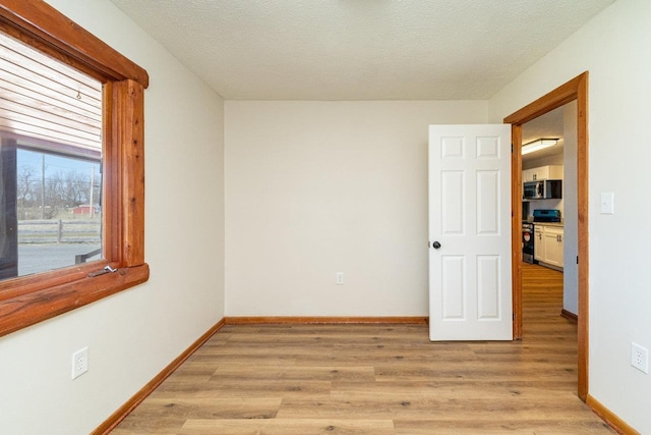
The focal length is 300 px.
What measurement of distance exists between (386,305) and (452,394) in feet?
4.30

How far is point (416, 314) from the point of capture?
3.24m

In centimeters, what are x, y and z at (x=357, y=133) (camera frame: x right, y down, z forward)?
(35, -90, 324)

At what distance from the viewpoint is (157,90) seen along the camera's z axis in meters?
2.14

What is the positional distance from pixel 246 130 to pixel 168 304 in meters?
1.91

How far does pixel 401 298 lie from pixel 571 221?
222 centimetres

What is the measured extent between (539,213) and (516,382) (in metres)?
5.67

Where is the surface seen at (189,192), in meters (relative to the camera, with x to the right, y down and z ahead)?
(-1.17, -0.22, 2.58)

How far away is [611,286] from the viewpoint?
176 cm

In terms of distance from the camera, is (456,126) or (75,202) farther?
(456,126)

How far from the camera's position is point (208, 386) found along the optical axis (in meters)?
2.10

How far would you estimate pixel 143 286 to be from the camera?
2004 millimetres

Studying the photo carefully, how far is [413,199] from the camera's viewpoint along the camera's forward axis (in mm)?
3248

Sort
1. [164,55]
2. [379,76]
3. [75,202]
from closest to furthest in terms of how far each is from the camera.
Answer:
[75,202] < [164,55] < [379,76]

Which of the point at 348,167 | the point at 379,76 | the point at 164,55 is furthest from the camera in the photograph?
the point at 348,167

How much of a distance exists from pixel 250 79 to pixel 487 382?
3.10m

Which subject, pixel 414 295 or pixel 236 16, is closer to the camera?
pixel 236 16

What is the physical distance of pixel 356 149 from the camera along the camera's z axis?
3.24m

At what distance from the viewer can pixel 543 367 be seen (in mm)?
2328

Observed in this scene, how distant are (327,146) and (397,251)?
1.37 m

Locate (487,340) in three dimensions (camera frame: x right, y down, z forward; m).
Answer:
(1.51, 1.14, 2.79)

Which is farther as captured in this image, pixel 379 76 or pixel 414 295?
pixel 414 295

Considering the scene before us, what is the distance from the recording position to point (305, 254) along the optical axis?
3.28 metres
